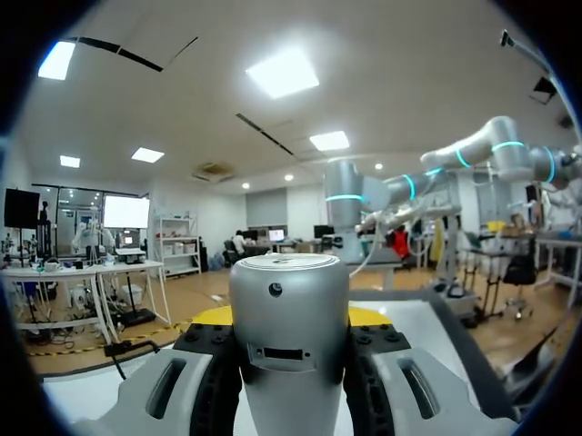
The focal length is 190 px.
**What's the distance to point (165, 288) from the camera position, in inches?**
Depth: 115.9 in.

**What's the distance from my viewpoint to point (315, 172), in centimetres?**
About 470.6 cm.

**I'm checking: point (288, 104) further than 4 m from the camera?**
no

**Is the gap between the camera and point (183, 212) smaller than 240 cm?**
no

